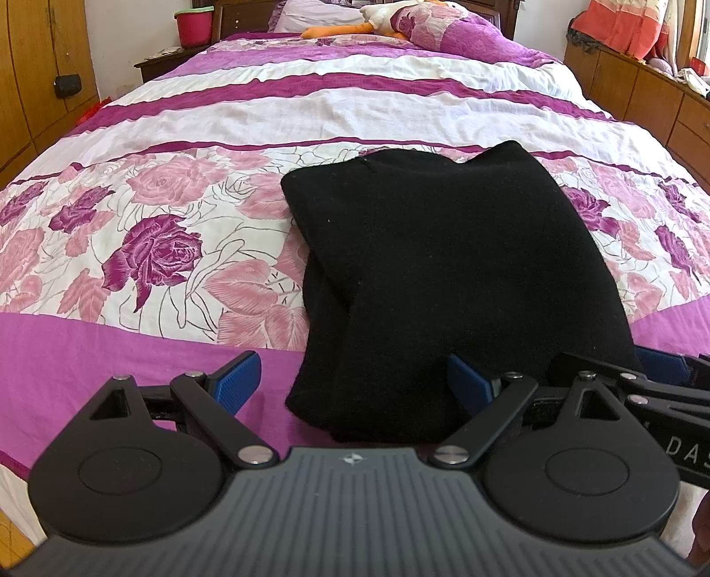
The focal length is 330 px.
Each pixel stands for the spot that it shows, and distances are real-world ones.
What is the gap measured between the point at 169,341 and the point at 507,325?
0.195m

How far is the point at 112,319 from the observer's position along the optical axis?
0.185 metres

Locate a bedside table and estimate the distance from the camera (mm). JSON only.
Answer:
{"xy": [166, 61], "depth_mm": 1370}

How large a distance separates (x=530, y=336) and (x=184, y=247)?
24.5 cm

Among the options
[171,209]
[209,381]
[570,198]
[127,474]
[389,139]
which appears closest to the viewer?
[127,474]

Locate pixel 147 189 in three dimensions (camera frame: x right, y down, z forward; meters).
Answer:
(-0.216, -0.093, 0.289)

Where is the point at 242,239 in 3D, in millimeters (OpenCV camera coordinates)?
(-86, -30, 246)

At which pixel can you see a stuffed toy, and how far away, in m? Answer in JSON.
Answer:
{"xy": [337, 31], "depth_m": 1.229}

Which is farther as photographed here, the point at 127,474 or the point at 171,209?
the point at 171,209

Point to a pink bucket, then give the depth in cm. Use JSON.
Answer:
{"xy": [192, 28], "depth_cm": 135.1}

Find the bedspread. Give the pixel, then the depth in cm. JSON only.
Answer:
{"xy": [177, 248], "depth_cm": 23.4}

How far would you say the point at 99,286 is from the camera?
7.95 inches

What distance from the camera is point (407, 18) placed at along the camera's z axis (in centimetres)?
98.5

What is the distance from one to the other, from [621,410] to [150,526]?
0.109 m

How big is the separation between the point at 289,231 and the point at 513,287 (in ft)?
0.549

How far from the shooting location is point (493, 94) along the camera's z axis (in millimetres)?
550

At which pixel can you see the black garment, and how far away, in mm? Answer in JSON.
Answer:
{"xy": [443, 275], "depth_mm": 168}

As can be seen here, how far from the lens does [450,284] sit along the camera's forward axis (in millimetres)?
165

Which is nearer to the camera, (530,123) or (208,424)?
(208,424)

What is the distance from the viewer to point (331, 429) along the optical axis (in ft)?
0.449

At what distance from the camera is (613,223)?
0.285 metres

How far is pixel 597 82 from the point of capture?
142.5 cm
